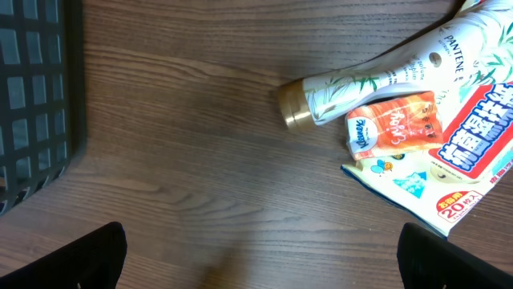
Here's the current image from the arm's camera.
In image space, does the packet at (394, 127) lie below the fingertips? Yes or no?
no
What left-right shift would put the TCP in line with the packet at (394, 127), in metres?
0.124 metres to the right
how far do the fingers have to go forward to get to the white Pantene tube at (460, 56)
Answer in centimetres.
13.8 centimetres
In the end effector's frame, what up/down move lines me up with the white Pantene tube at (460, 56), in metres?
0.046 metres up
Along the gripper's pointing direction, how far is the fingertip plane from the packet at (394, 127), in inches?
5.8 inches
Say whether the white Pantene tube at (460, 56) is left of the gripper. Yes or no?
no
